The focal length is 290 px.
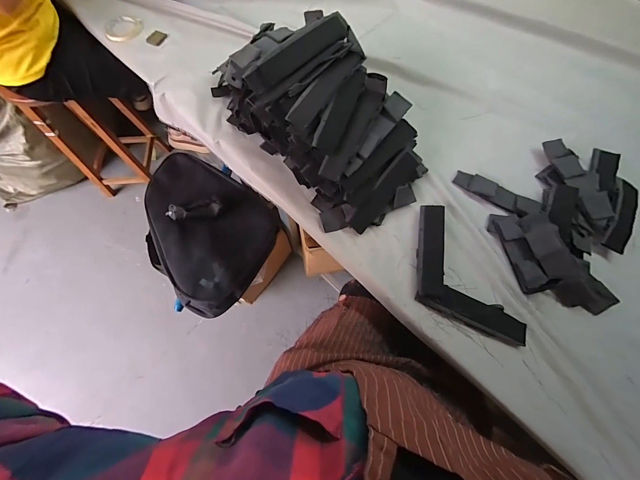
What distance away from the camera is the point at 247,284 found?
3.205ft

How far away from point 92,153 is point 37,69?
1.753 feet

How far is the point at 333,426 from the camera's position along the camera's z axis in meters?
0.22

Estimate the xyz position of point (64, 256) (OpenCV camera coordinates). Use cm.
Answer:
(-121.3, 7.9, 136.2)

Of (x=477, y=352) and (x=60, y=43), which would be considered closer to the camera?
(x=477, y=352)

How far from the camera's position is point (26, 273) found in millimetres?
1320

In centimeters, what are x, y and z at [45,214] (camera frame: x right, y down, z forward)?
(-136.2, -12.7, 142.7)

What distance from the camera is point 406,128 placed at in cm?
56.8

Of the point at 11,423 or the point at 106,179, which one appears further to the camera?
the point at 106,179

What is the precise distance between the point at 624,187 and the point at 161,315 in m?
1.51

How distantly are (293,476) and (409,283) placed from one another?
0.42 m

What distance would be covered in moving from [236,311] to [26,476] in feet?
3.71

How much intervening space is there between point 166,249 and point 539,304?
957 mm

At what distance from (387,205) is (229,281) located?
53.8cm

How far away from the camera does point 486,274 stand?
560 mm

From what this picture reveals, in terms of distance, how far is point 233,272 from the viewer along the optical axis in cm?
88.1

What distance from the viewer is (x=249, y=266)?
36.38 inches

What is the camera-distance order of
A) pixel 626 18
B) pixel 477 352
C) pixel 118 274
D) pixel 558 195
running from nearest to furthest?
pixel 477 352
pixel 558 195
pixel 626 18
pixel 118 274

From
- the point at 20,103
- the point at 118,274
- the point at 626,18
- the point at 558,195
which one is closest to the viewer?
the point at 558,195

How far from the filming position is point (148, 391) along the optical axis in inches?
44.17

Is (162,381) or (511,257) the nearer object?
(511,257)

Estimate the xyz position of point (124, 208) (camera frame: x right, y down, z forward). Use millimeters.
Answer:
(-953, -154, 1405)

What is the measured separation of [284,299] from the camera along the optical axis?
50.19 inches
